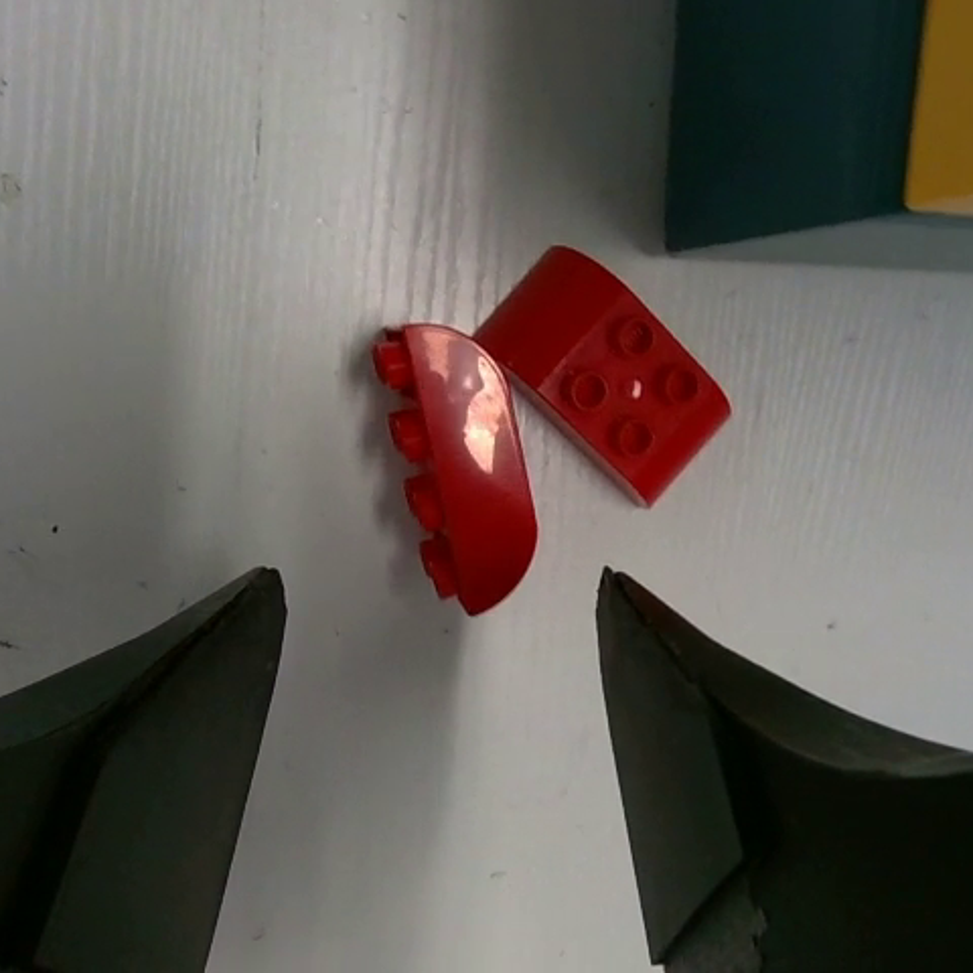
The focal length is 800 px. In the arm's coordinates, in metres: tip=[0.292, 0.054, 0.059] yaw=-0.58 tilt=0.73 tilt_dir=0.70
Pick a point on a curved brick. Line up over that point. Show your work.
Curved brick: at (465, 497)
Going straight down, the gripper lands at: (396, 529)
Gap right in the picture ≈ 0.009 m
Gap up in the picture ≈ 0.014 m
Picture right, in the arm's axes = (cos(yaw), sin(yaw)) = (cos(-0.58), sin(-0.58)) = (0.836, -0.548)
Picture up, in the arm's axes = (-sin(yaw), cos(yaw)) = (0.548, 0.836)
Move = gap right × picture right + gap up × picture up = 0.009 × (0.836, -0.548) + 0.014 × (0.548, 0.836) = (0.015, 0.007) m
Target = tip + move = (0.292, 0.054) + (0.015, 0.007) = (0.307, 0.061) m
Distance to move = √(0.015² + 0.007²) = 0.017 m
Lined up before the move (within 0.02 m)? 0.017 < 0.02, so yes
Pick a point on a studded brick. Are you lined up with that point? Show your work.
Studded brick: at (613, 386)
Going straight down, the gripper lands at: (396, 529)
Gap right in the picture ≈ 0.046 m
Gap up in the picture ≈ 0.036 m
Picture right, in the arm's axes = (cos(yaw), sin(yaw)) = (cos(-0.58), sin(-0.58)) = (0.836, -0.548)
Picture up, in the arm's axes = (-sin(yaw), cos(yaw)) = (0.548, 0.836)
Move = gap right × picture right + gap up × picture up = 0.046 × (0.836, -0.548) + 0.036 × (0.548, 0.836) = (0.058, 0.005) m
Target = tip + move = (0.292, 0.054) + (0.058, 0.005) = (0.350, 0.059) m
Distance to move = √(0.058² + 0.005²) = 0.058 m
Lined up (within 0.02 m)? 0.058 ≥ 0.02, so no
